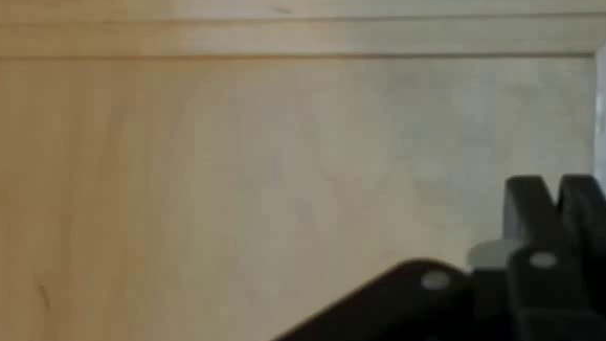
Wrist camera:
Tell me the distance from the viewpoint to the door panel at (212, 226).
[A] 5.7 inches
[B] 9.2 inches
B
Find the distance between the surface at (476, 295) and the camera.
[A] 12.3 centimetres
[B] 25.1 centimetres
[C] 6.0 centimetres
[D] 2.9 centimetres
A
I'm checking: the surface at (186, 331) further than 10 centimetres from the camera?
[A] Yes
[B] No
A
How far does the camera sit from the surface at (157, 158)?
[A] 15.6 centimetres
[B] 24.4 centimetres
B
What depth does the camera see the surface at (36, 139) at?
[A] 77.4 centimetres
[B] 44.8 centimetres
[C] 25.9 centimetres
C
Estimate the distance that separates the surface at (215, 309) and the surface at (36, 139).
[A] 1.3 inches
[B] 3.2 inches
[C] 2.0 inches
B
